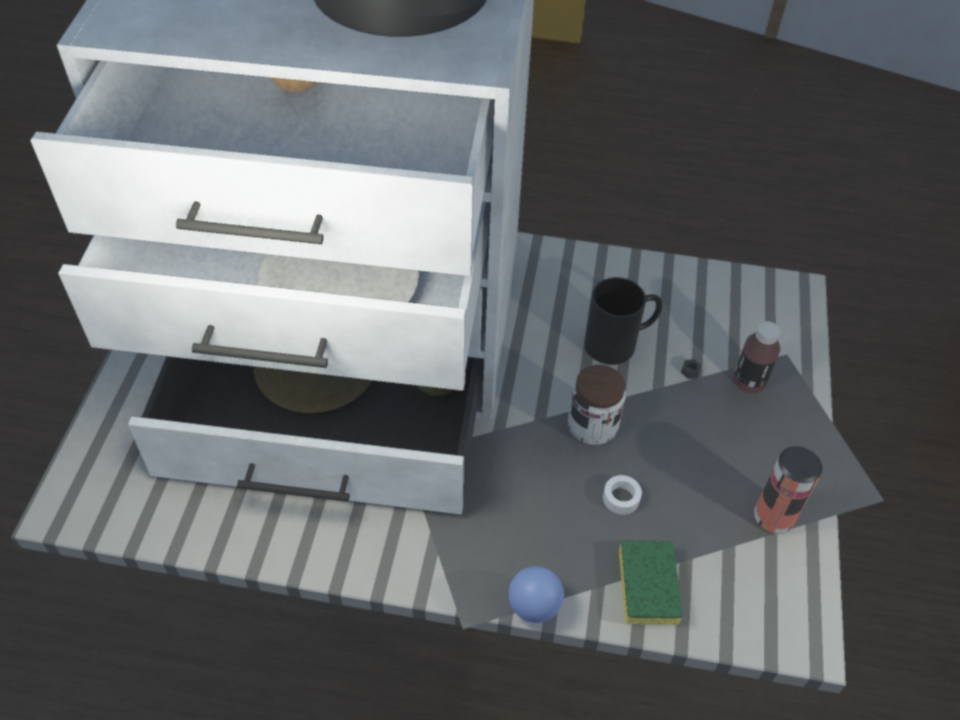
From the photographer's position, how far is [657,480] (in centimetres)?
135.8

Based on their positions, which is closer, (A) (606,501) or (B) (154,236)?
(B) (154,236)

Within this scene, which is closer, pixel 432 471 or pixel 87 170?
pixel 87 170

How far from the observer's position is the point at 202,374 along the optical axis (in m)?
1.43

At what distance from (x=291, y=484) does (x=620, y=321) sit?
50.0 cm

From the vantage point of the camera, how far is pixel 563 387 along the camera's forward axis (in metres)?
1.45

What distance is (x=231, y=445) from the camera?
1242 mm

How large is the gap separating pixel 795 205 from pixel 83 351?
2098 millimetres

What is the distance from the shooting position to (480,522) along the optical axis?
1.31 meters

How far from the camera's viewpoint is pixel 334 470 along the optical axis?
1.26 meters

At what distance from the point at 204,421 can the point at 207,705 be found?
3.157 ft

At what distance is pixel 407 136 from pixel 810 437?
0.71 m

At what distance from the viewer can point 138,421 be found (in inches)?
48.70

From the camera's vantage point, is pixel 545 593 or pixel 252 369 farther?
pixel 252 369

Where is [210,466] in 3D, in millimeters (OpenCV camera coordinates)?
(-346, 137, 1289)

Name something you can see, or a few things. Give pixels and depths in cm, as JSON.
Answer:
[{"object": "jar", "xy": [596, 404], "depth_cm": 131.7}, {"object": "sponge", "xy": [650, 582], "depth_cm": 123.7}]

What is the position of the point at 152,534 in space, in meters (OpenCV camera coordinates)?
(-0.421, 0.224, 1.292)

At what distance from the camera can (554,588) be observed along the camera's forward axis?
3.912 ft
